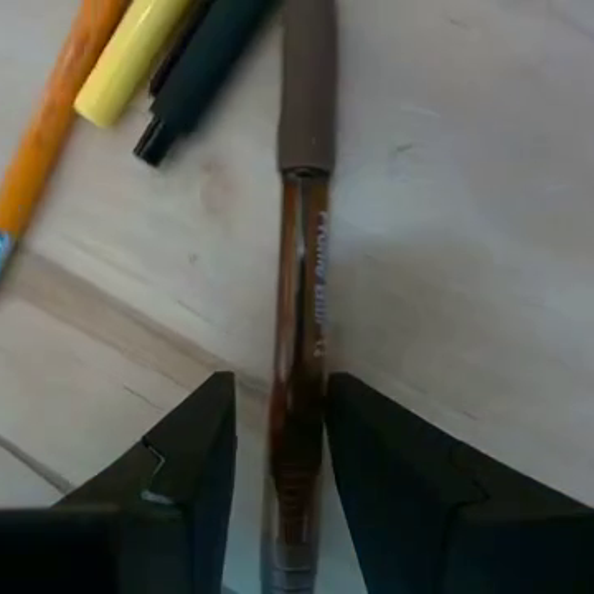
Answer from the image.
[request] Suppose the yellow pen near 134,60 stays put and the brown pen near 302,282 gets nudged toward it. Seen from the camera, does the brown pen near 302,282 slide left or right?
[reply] Left.
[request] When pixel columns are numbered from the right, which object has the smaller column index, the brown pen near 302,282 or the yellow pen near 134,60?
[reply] The brown pen.
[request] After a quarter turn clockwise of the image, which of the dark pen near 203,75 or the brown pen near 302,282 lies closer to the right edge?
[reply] The dark pen.
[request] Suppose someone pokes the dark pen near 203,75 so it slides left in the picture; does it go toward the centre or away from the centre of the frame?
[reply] Away from the centre.
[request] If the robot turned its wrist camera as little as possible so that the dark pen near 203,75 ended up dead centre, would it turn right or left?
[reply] Left.
